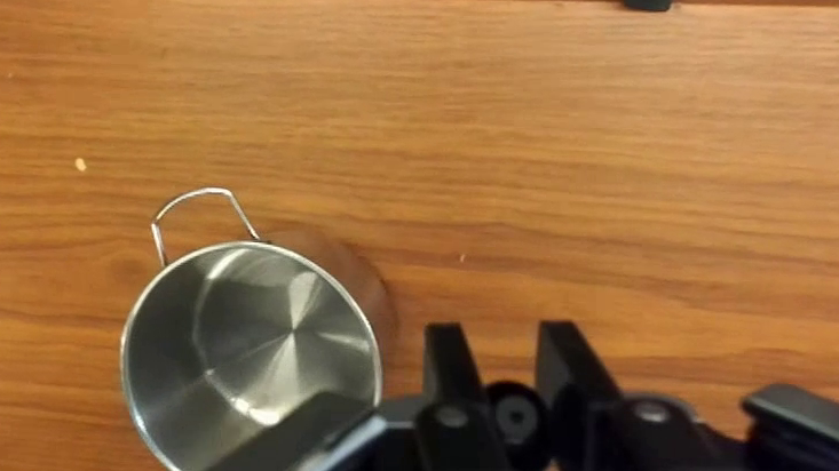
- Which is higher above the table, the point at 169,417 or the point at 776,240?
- The point at 169,417
